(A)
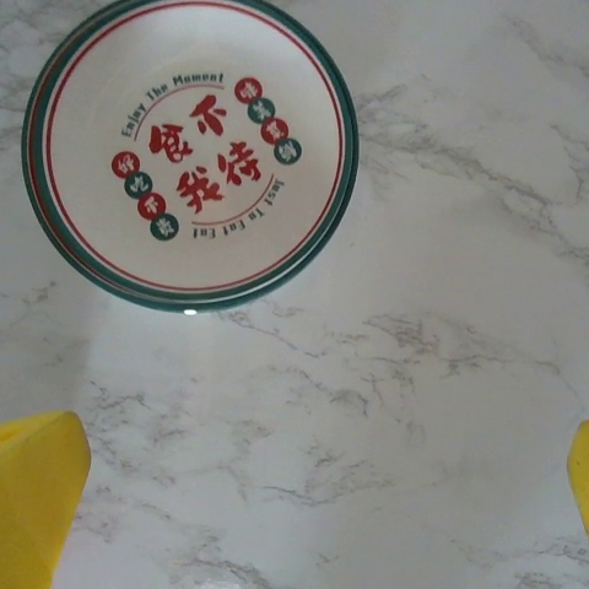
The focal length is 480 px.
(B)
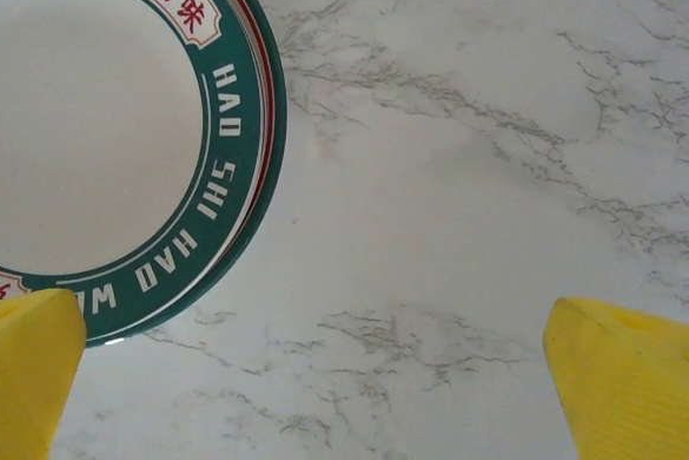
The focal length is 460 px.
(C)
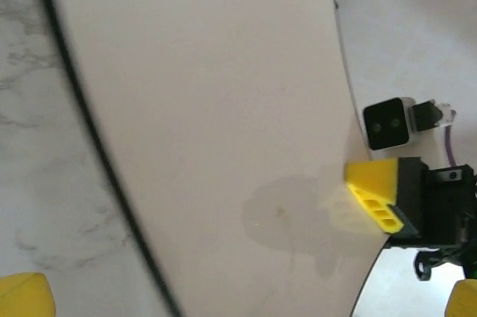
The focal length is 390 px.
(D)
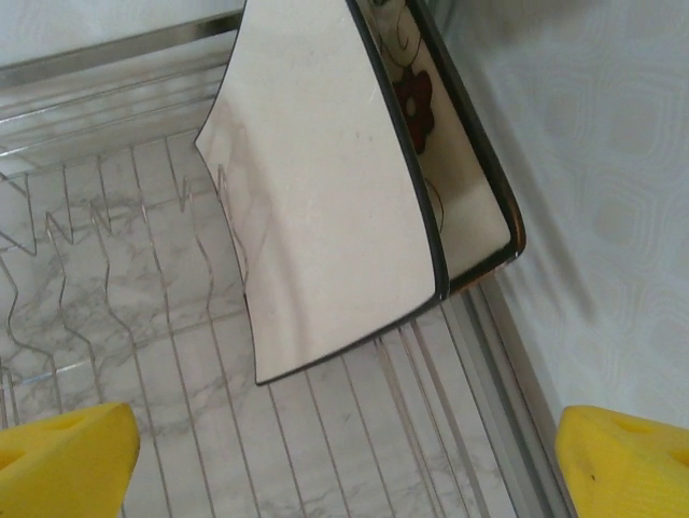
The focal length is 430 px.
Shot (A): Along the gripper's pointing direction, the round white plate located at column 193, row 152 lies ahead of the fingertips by 219 millimeters.
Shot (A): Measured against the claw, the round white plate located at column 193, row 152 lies left.
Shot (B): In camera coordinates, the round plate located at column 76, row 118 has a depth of 200 millimeters.
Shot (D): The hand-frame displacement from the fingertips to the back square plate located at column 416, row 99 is 30 millimeters to the right, 59 millimeters up and 128 millimeters forward.
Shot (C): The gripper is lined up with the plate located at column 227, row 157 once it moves 9 millimeters to the left and 4 millimeters up.
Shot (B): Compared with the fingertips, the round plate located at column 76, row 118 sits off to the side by 105 millimeters to the left.
